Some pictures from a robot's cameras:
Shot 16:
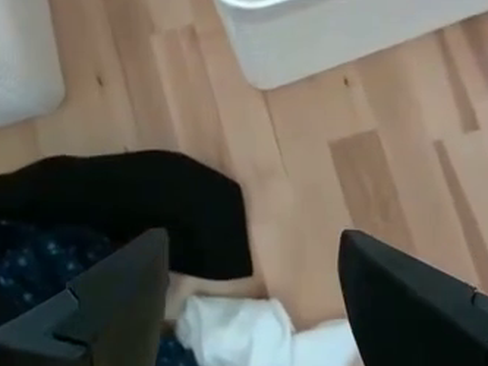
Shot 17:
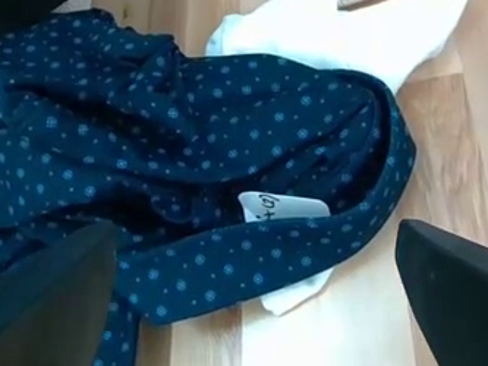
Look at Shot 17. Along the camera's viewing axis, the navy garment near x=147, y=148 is 23 cm out.
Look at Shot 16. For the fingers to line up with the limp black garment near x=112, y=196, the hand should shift 9 cm to the left.
